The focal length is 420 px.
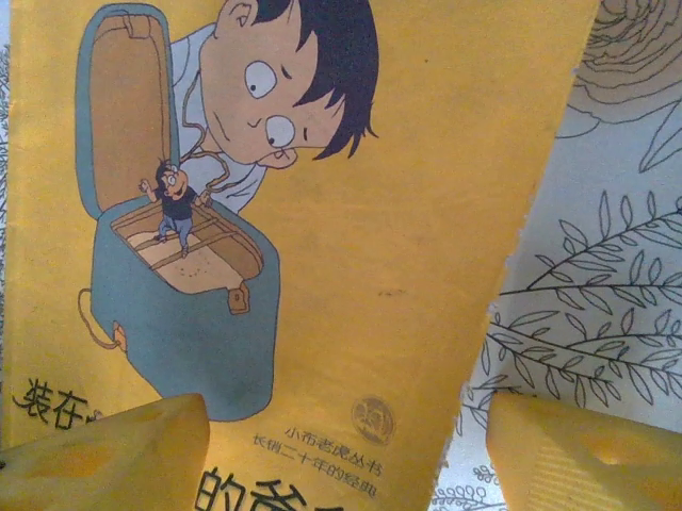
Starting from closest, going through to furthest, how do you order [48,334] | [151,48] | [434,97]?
1. [434,97]
2. [151,48]
3. [48,334]

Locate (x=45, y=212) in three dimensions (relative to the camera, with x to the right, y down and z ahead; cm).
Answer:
(-8.6, -1.2, 11.9)

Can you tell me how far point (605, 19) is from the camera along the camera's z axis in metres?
0.075

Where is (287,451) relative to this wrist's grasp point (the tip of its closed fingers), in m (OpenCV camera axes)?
(-0.014, 0.009, 0.000)

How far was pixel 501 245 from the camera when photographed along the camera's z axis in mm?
73

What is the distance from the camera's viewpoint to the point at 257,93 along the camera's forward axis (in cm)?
8.6

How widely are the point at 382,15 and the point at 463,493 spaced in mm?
105

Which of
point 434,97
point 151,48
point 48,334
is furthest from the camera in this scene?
point 48,334

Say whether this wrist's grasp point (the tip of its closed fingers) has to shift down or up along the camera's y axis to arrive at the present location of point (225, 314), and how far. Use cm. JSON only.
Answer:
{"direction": "up", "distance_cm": 2.2}

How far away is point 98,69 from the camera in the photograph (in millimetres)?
103

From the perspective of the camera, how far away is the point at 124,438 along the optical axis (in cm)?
7.1

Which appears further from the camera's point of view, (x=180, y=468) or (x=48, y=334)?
(x=48, y=334)

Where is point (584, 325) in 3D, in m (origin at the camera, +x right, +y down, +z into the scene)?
(0.049, 0.014, 0.083)

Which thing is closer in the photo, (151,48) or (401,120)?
(401,120)

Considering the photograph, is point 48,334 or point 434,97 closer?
point 434,97

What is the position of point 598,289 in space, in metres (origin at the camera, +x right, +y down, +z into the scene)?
(0.050, 0.007, 0.082)

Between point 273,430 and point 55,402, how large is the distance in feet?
0.268

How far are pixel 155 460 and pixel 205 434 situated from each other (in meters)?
0.023

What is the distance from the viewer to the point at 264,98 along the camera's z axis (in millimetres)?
86

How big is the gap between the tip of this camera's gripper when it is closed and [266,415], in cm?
1.9

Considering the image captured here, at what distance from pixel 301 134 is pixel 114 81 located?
55 mm

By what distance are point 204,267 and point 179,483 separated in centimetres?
4.5

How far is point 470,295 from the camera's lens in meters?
0.075

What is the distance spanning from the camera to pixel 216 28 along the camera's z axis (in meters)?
0.088

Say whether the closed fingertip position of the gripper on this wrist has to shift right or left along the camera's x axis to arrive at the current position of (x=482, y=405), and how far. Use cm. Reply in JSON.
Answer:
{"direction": "right", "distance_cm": 3.0}

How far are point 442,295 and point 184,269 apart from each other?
61 millimetres

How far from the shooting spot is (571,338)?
0.278 feet
